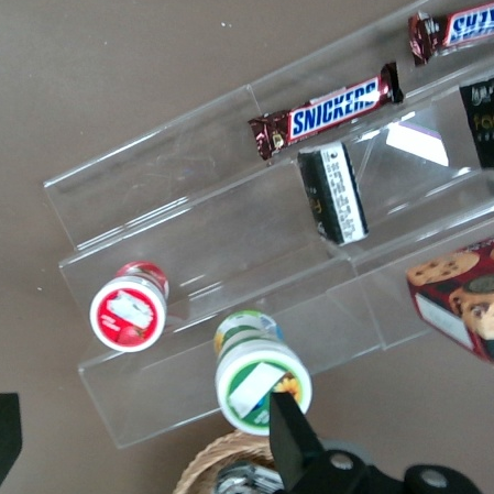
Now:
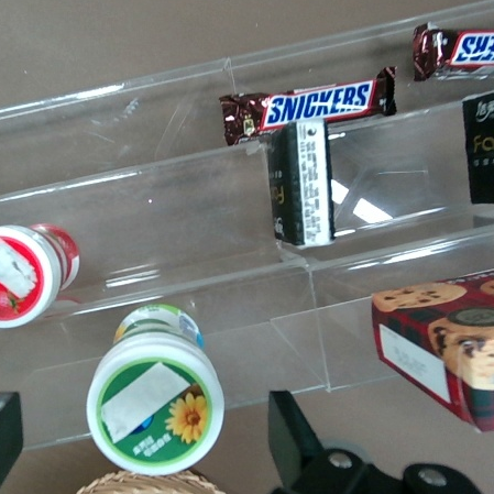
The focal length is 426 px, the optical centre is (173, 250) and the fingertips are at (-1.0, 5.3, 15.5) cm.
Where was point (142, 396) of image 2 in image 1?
[254, 386]
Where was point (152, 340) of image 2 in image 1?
[251, 348]
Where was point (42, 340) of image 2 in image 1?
[160, 352]
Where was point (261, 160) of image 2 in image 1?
[294, 172]
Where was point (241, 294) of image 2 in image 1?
[302, 290]
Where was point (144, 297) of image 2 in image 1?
[228, 305]
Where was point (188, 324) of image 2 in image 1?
[267, 322]
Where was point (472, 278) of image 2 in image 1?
[485, 244]
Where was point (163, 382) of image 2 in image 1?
[266, 374]
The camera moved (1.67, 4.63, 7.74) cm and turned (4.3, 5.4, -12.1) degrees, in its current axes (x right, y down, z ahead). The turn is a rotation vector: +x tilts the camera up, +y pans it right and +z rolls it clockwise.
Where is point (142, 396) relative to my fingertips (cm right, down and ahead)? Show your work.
Same point in image 1: (254, 386)
Lens distortion: small
Without the rotation = (254, 386) rotated by (-4.3, -5.4, 12.1) degrees = (181, 430)
Shift in x = 181 - 142 = 39 px
Pixels from centre = 181 - 173 = 8 px
Depth = (focal length * move right - pixels from centre * move ahead) / shift = (426 * 1.67 - 8 * 7.74) / 39 = (711.42 - 61.92) / 39 = 649.5 / 39 = 16.7 cm
Right of the camera = (x - centre x) * depth / focal length = (142 - 173) * 16.7 / 426 = -1.2 cm
Down from the camera = (y - centre y) * depth / focal length = (396 - 250) * 16.7 / 426 = 5.7 cm
From the fingertips = (right, down, depth) - fingertips = (-1.2, 5.7, 16.7) - (-1.0, 5.3, 15.5) = (-0.2, 0.4, 1.2) cm
If I closed now, would that point be between the fingertips? maybe
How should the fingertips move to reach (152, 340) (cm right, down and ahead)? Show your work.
Same point in image 1: (251, 348)
Lens distortion: small
Without the rotation = (251, 348) rotated by (-4.3, -5.4, 12.1) degrees = (186, 391)
Shift in y = 391 - 340 = 51 px
Pixels from centre = 391 - 250 = 141 px
Depth = (focal length * move down - pixels from centre * move ahead) / shift = (426 * 4.63 - 141 * 7.74) / 51 = (1972.38 - 1091.34) / 51 = 881.04 / 51 = 17.3 cm
Right of the camera = (x - centre x) * depth / focal length = (152 - 173) * 17.3 / 426 = -0.9 cm
Down from the camera = (y - centre y) * depth / focal length = (340 - 250) * 17.3 / 426 = 3.7 cm
From the fingertips = (right, down, depth) - fingertips = (-0.9, 3.7, 17.3) - (-1.0, 5.3, 15.5) = (0.1, -1.6, 1.8) cm
If I closed now, would that point be between the fingertips? no
